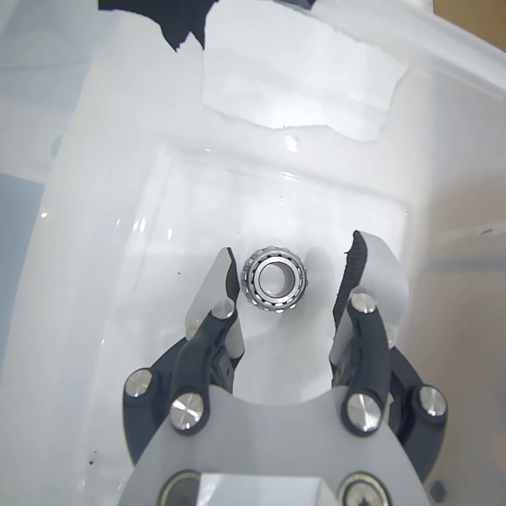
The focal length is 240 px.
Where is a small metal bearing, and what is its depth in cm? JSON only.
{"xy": [273, 275], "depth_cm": 13.9}
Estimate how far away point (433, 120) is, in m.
0.09
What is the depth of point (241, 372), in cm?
13.8
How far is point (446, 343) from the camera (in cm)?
11.4
